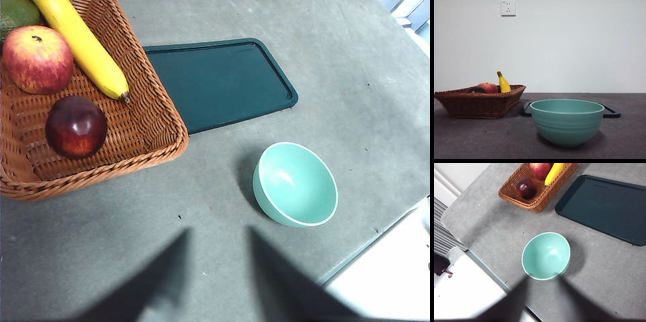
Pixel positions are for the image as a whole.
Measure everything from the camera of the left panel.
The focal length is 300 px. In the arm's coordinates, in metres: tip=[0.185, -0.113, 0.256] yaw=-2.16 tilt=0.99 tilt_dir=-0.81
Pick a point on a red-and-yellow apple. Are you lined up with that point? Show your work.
Red-and-yellow apple: pixel (38, 58)
Going straight down, the gripper lands at: (145, 317)
Error right in the image: about -0.153 m
Error up in the image: about 0.226 m
Image right, in the arm's axes = (cos(yaw), sin(yaw)) = (cos(-2.16), sin(-2.16)) = (-0.556, -0.831)
Image up, in the arm's axes = (-sin(yaw), cos(yaw)) = (0.831, -0.556)
Move = error right * image right + error up * image up = -0.153 * (-0.556, -0.831) + 0.226 * (0.831, -0.556) = (0.273, 0.001) m
Goal = tip + move = (0.185, -0.113) + (0.273, 0.001) = (0.458, -0.112) m
Length of the move = sqrt(0.273^2 + 0.001^2) = 0.273 m
Lined up (within 0.02 m)? 0.273 >= 0.02, so no
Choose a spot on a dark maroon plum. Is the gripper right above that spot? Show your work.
Dark maroon plum: pixel (76, 127)
Going straight down, the gripper lands at: (145, 317)
Error right in the image: about -0.099 m
Error up in the image: about 0.156 m
Image right, in the arm's axes = (cos(yaw), sin(yaw)) = (cos(-2.16), sin(-2.16)) = (-0.556, -0.831)
Image up, in the arm's axes = (-sin(yaw), cos(yaw)) = (0.831, -0.556)
Move = error right * image right + error up * image up = -0.099 * (-0.556, -0.831) + 0.156 * (0.831, -0.556) = (0.185, -0.004) m
Goal = tip + move = (0.185, -0.113) + (0.185, -0.004) = (0.370, -0.117) m
Length of the move = sqrt(0.185^2 + (-0.004)^2) = 0.185 m
Lined up (within 0.02 m)? 0.185 >= 0.02, so no
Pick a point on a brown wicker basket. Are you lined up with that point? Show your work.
Brown wicker basket: pixel (151, 101)
Going straight down, the gripper lands at: (145, 317)
Error right in the image: about -0.032 m
Error up in the image: about 0.235 m
Image right, in the arm's axes = (cos(yaw), sin(yaw)) = (cos(-2.16), sin(-2.16)) = (-0.556, -0.831)
Image up, in the arm's axes = (-sin(yaw), cos(yaw)) = (0.831, -0.556)
Move = error right * image right + error up * image up = -0.032 * (-0.556, -0.831) + 0.235 * (0.831, -0.556) = (0.213, -0.104) m
Goal = tip + move = (0.185, -0.113) + (0.213, -0.104) = (0.398, -0.217) m
Length of the move = sqrt(0.213^2 + (-0.104)^2) = 0.237 m
Lined up (within 0.02 m)? 0.237 >= 0.02, so no
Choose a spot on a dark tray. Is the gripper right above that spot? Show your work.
Dark tray: pixel (215, 80)
Going straight down, the gripper lands at: (145, 317)
Error right in the image: about 0.064 m
Error up in the image: about 0.353 m
Image right, in the arm's axes = (cos(yaw), sin(yaw)) = (cos(-2.16), sin(-2.16)) = (-0.556, -0.831)
Image up, in the arm's axes = (-sin(yaw), cos(yaw)) = (0.831, -0.556)
Move = error right * image right + error up * image up = 0.064 * (-0.556, -0.831) + 0.353 * (0.831, -0.556) = (0.258, -0.249) m
Goal = tip + move = (0.185, -0.113) + (0.258, -0.249) = (0.443, -0.362) m
Length of the move = sqrt(0.258^2 + (-0.249)^2) = 0.359 m
Lined up (within 0.02 m)? 0.359 >= 0.02, so no
